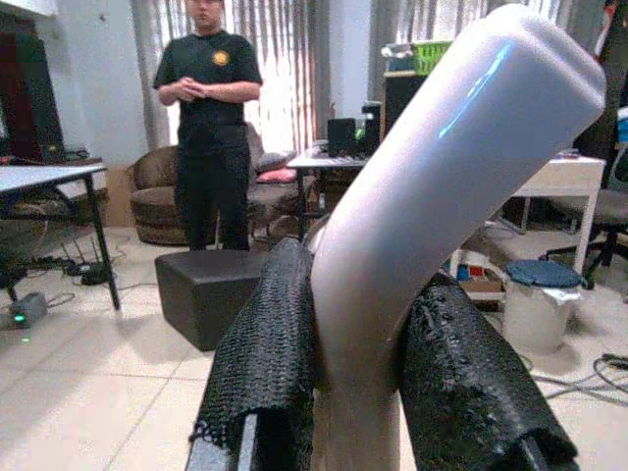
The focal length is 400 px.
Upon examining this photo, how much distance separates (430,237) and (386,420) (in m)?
0.044

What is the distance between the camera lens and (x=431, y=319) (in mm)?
68

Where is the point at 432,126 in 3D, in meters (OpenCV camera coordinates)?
(0.020, -0.018, 0.067)

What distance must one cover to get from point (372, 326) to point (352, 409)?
0.021 metres

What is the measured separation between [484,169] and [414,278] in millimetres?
21

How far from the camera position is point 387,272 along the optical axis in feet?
0.224

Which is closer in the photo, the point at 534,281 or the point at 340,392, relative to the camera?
the point at 340,392

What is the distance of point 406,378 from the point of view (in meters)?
0.072

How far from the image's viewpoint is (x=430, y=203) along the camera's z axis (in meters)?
0.066

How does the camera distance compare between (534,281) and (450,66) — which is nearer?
(450,66)

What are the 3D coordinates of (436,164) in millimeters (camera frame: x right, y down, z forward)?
(20, -11, 65)

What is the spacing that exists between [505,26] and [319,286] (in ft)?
0.180

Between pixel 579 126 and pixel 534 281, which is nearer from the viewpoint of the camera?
pixel 579 126

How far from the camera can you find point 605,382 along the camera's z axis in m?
1.181

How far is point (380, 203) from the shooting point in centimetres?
6.9

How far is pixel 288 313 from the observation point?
6.8cm

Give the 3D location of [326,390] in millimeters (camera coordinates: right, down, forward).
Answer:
(2, 32, 79)

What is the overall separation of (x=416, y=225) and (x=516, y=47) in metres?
0.032

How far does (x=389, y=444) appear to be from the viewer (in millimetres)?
92

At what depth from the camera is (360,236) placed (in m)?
0.070
